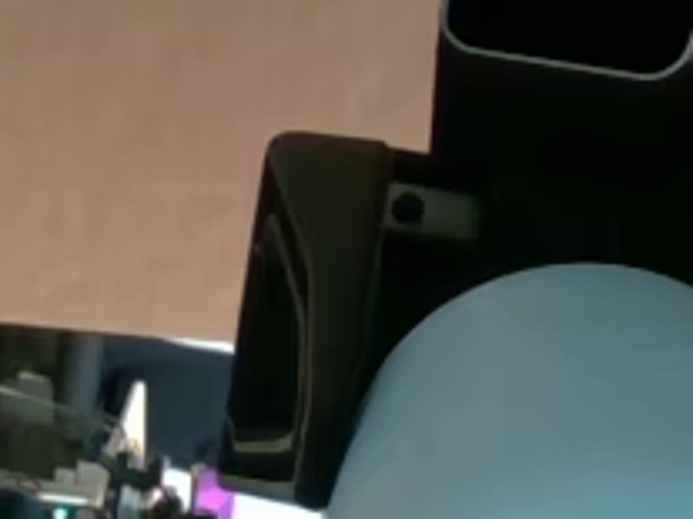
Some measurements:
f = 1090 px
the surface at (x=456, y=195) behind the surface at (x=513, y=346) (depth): 3 inches.
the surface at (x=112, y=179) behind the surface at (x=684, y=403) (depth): 29 inches.
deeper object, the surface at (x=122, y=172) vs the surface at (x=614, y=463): The surface at (x=122, y=172).
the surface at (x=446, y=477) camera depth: 4 inches.
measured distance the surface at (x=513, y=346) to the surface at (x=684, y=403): 1 inch.
